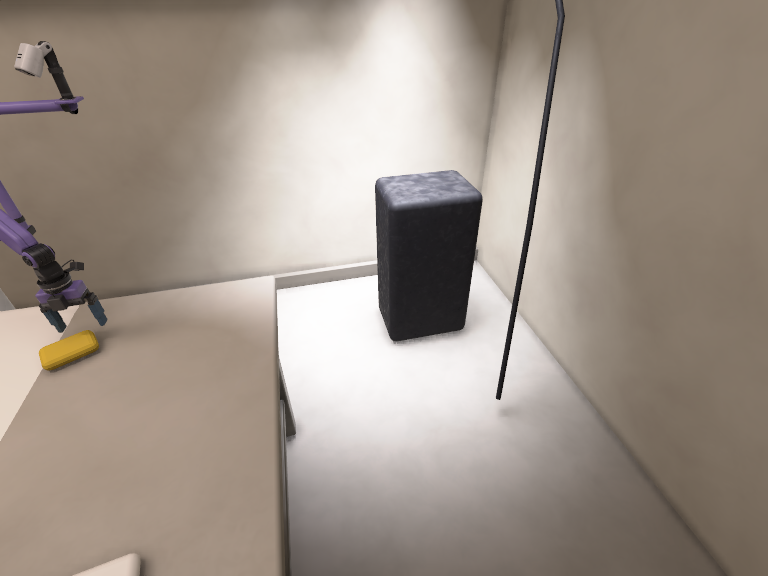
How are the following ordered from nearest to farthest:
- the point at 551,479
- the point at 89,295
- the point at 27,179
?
the point at 89,295
the point at 551,479
the point at 27,179

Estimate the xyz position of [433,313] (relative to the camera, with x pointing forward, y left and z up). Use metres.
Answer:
(2.136, -0.267, -0.138)

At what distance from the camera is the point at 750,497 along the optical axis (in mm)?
1204

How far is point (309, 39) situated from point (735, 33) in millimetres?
1666

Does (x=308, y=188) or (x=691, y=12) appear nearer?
(x=691, y=12)

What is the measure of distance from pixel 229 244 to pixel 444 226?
139.5 cm

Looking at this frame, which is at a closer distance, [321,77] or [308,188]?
[321,77]

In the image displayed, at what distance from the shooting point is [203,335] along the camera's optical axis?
114.3cm

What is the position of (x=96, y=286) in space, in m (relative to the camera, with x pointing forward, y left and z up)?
(2.420, 1.761, 0.009)

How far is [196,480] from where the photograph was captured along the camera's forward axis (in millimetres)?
799

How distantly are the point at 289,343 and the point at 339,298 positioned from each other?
0.476 meters

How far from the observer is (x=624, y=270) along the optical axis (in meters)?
1.552

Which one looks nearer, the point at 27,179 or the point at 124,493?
the point at 124,493

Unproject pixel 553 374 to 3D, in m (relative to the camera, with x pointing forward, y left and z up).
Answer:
(2.022, -0.867, -0.443)

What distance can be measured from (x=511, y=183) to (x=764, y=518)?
5.697 feet

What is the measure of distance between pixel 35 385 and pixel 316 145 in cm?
170.0

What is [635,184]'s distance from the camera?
1.442m

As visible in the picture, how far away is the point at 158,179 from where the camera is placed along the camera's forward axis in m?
2.150

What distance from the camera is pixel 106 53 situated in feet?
5.881

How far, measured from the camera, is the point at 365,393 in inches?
76.53

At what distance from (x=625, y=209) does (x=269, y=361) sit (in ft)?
4.574

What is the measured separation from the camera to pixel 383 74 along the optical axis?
2107 mm

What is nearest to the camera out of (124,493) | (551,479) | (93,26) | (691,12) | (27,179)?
(124,493)
